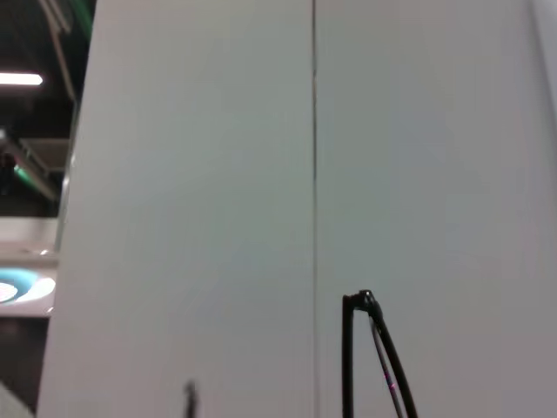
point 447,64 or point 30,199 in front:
point 447,64
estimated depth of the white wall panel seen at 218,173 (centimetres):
85
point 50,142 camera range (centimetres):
324
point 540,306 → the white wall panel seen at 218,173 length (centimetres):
53
